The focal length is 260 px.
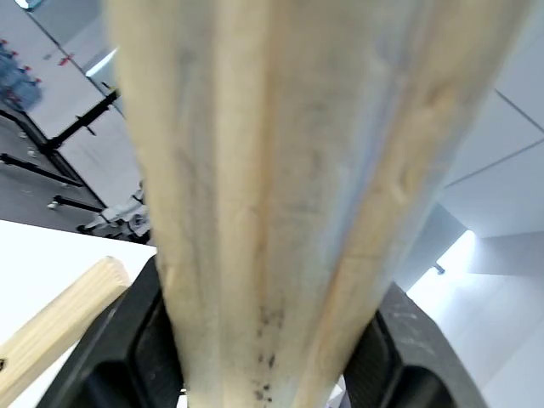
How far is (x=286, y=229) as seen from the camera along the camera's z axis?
4.5cm

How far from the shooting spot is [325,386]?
69 millimetres

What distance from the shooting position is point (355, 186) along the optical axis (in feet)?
0.139

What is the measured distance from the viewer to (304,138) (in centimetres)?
3.8

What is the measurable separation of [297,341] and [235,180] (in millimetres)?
40

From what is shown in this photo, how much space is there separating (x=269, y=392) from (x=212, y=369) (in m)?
0.017

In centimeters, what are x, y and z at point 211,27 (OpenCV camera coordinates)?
(-0.8, -2.4, 3.2)

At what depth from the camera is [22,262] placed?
45.4 centimetres

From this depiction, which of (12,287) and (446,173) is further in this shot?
(12,287)

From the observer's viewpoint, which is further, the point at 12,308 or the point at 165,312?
the point at 12,308

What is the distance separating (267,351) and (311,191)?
40 mm

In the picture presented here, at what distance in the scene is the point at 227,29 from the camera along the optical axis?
3.2cm

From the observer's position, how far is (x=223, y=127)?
38 mm

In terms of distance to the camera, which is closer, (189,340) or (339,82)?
(339,82)

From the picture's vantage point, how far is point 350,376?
0.218 feet

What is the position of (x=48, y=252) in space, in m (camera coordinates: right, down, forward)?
(-0.457, 0.062, 0.529)

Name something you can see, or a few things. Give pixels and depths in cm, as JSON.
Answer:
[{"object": "leg", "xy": [272, 205], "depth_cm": 4.3}]
